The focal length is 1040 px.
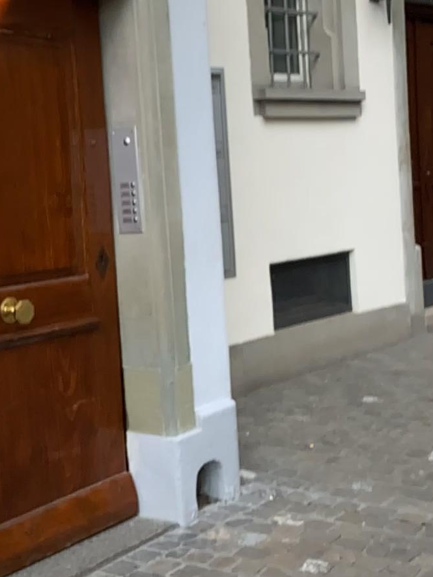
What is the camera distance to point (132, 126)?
3471 millimetres

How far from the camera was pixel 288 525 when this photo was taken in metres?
3.37

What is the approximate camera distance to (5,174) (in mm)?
3204

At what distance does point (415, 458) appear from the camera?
3901mm

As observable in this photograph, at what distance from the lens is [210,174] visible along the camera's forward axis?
12.5 feet

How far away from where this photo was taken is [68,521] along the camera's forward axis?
3383 millimetres

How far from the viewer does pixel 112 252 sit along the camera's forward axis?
3.53 meters

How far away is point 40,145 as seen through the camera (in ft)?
10.9

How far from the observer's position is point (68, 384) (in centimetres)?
345
